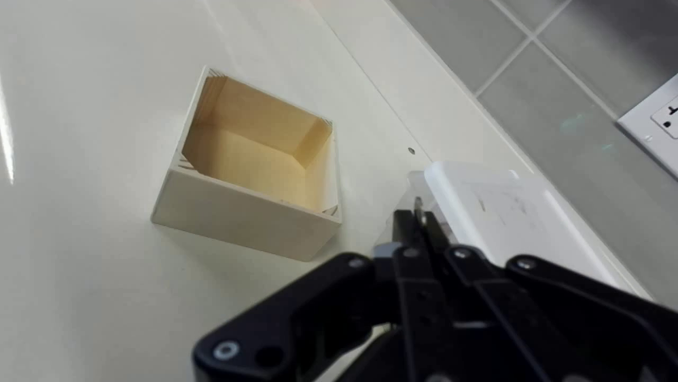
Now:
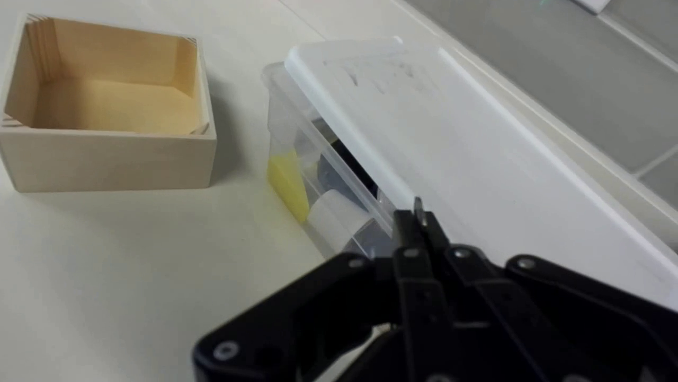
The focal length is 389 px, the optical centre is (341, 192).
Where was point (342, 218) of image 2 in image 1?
hidden
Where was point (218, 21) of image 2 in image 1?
[334, 105]
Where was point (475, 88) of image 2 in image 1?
[576, 238]
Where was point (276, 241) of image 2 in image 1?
hidden
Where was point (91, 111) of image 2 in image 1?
[223, 161]
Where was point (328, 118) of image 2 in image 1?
[461, 237]
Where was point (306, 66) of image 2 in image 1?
[448, 183]
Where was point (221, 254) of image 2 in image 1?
hidden
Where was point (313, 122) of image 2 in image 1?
hidden
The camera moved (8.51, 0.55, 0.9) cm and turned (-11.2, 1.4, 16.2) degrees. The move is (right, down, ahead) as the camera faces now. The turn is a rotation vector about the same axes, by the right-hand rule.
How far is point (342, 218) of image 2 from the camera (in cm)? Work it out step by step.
In image 1: hidden, so can't triangulate
Estimated depth ≈ 31.0 cm
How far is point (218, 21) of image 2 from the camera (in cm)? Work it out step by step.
In image 1: (334, 105)
Lens distortion: small
Without the rotation = (334, 105) rotated by (11.2, -1.4, -16.2) degrees = (287, 29)
Parallax in x = 287 - 218 = 69 px
Pixels from centre = 287 - 341 = -54 px
Depth = (focal length * move right - pixels from centre * move ahead) / parallax = (389 * 8.51 - (-54) * 0.9) / 69 = (3310.39 - (-48.6)) / 69 = 3358.99 / 69 = 48.7 cm
